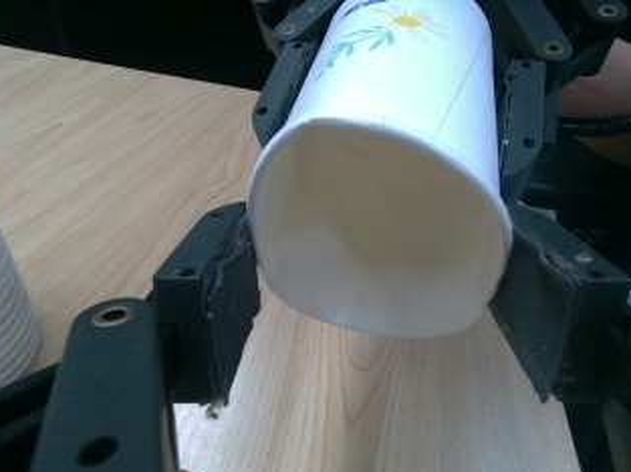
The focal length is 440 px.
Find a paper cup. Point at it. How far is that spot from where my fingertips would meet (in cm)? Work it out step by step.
Where the fingertips would meet: pixel (383, 250), depth ≈ 11.2 cm
Paper cup: pixel (382, 224), depth ≈ 9.2 cm
Forward = object depth - fingertip depth = 9.2 - 11.2 = -2.0 cm
Right of the fingertips ≈ -0.2 cm
Down from the fingertips ≈ -0.6 cm
Straight-line distance = sqrt(forward^2 + right^2 + down^2) = sqrt((-2.0)^2 + (-0.2)^2 + (-0.6)^2) = 2.1 cm
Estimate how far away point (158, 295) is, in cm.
7.7
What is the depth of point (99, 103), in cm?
40.7
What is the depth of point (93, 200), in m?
0.29
